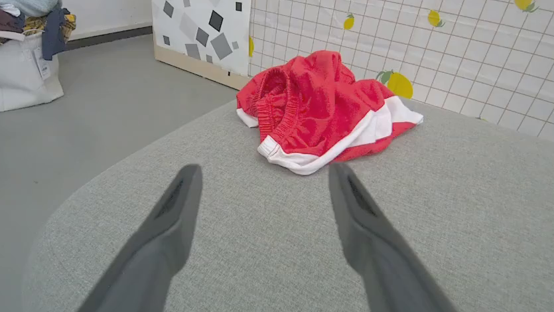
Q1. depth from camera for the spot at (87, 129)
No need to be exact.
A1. roughly 107 cm

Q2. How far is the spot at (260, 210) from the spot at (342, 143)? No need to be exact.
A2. roughly 12 cm

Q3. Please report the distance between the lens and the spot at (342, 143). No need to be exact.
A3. roughly 34 cm

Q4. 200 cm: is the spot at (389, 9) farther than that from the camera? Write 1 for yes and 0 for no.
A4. 0

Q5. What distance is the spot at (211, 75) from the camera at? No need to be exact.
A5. roughly 142 cm

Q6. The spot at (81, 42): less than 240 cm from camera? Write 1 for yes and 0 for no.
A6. 1

